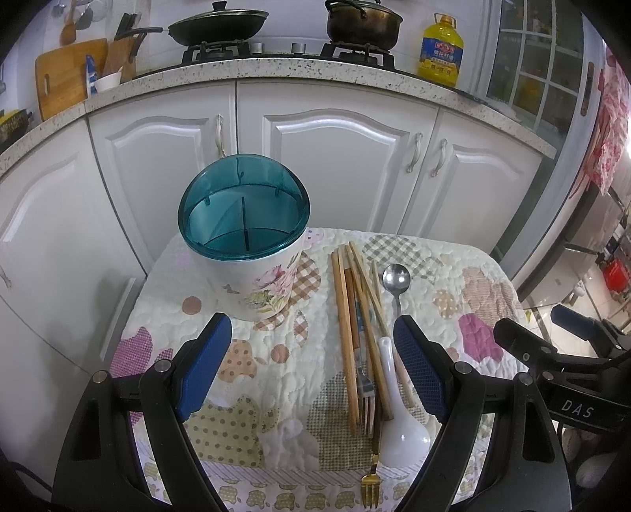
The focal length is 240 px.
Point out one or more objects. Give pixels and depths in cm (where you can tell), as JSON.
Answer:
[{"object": "gold-coloured fork", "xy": [371, 488]}, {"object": "steel fork", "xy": [367, 398], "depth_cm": 20.4}, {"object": "round utensil holder", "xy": [252, 268], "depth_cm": 18.4}]

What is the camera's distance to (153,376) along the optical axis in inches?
2.55

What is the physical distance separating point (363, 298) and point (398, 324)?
18.0cm

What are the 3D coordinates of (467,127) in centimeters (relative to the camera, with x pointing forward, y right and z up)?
(43.7, 37.6, 31.5)

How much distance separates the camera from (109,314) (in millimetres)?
570

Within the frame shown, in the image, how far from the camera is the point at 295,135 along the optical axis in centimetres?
48.0

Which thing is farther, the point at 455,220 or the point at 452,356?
the point at 455,220

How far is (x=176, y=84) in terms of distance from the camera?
1.134ft

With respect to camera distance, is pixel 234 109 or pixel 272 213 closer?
pixel 272 213

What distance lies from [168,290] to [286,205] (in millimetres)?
188

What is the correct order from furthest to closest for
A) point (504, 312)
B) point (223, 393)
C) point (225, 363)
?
point (504, 312) > point (225, 363) > point (223, 393)

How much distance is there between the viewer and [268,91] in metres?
0.41

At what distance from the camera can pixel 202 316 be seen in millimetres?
256

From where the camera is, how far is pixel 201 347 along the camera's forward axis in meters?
0.09

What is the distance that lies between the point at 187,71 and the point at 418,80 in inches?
18.19

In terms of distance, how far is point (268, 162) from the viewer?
235 mm

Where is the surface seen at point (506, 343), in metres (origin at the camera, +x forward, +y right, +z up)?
(0.112, 0.125, -0.055)

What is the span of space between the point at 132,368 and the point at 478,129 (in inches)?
31.11
